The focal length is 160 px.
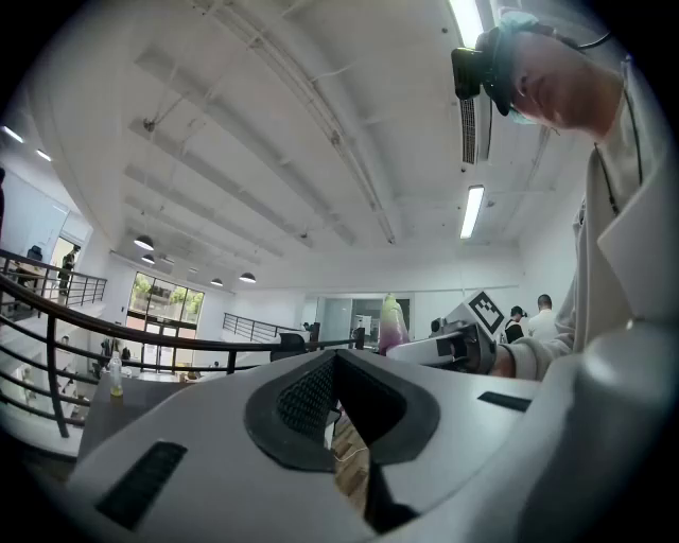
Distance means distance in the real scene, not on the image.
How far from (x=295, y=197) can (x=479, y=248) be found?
13.697 ft

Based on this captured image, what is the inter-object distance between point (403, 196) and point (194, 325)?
944.8 centimetres

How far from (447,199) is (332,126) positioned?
224.2 cm

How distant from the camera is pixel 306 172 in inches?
98.43

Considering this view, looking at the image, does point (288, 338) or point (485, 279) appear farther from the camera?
point (485, 279)

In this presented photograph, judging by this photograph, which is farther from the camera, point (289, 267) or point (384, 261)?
point (289, 267)

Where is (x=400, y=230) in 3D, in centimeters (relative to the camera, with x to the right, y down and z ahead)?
(146.1, -91.2, 343.6)

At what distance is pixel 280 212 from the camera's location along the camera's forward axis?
3717mm

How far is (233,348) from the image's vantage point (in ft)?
3.777

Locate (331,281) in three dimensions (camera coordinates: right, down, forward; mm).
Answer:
(-135, 313, 4530)

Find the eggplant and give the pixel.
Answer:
(393, 322)

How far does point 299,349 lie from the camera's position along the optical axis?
1585mm

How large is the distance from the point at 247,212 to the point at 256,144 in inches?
84.29

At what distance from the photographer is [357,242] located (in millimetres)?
4466

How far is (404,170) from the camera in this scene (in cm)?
208.9

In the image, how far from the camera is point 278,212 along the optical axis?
3.726m

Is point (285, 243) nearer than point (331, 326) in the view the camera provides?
Yes

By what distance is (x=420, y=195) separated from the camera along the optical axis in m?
2.473
